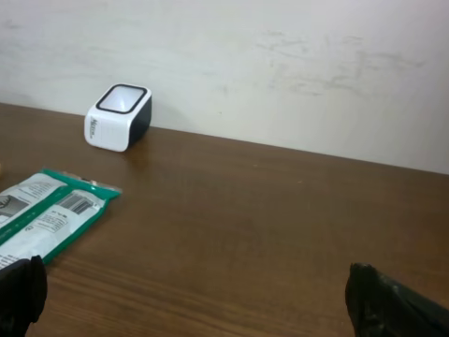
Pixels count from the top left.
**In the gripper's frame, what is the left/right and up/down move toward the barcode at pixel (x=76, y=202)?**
14.1cm left, 12.4cm down

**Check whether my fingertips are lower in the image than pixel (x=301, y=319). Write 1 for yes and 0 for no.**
0

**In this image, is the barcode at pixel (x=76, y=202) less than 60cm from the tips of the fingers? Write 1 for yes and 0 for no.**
1

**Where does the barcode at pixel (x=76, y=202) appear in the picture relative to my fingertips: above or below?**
above

